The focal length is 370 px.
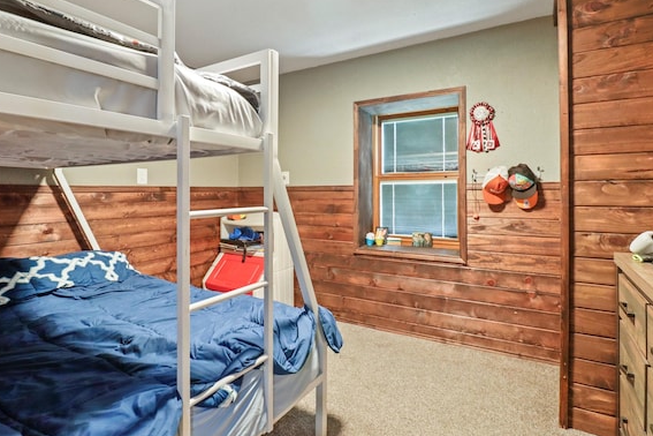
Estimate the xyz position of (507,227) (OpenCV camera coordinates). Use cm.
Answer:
(125, 7, 263)

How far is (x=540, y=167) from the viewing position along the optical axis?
8.32ft

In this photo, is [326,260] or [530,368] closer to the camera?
[530,368]

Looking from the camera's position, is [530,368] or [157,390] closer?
[157,390]

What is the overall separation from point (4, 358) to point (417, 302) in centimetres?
251

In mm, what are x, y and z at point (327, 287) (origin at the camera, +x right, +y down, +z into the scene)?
(6, 625, 3355)

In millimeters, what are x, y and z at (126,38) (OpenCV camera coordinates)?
(-553, -494, 998)

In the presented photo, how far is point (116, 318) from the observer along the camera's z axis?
65.9 inches

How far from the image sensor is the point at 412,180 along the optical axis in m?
3.23

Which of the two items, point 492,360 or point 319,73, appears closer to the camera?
point 492,360

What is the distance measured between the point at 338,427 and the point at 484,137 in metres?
2.09

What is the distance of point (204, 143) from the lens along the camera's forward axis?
1221 millimetres

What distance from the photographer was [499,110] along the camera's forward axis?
264 centimetres

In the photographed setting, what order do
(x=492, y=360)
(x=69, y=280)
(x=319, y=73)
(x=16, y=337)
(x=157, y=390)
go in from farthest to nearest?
(x=319, y=73)
(x=492, y=360)
(x=69, y=280)
(x=16, y=337)
(x=157, y=390)

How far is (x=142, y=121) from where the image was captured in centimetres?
97

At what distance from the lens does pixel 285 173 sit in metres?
3.47

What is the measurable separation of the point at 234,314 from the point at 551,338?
2.13m

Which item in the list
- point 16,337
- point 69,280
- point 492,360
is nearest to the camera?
point 16,337

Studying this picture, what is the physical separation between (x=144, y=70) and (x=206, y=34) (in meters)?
1.91

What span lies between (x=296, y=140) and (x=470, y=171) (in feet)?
5.11

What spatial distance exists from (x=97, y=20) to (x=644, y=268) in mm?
1904

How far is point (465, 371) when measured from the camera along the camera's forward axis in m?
2.41

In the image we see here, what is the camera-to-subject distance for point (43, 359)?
4.09 ft
